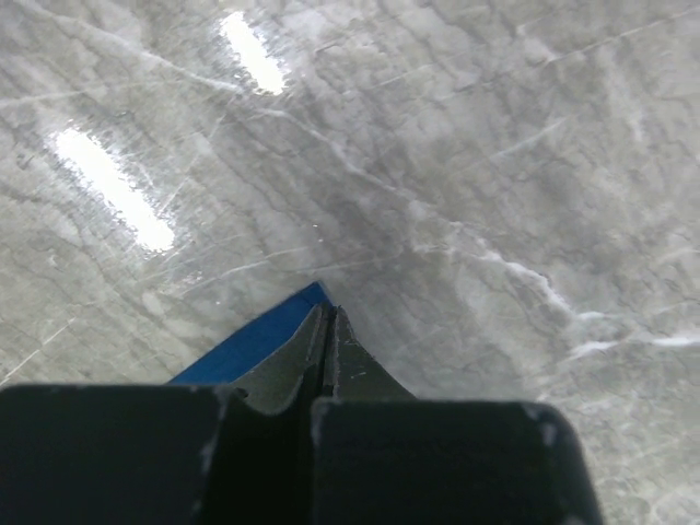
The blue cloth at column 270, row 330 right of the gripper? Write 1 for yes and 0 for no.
0
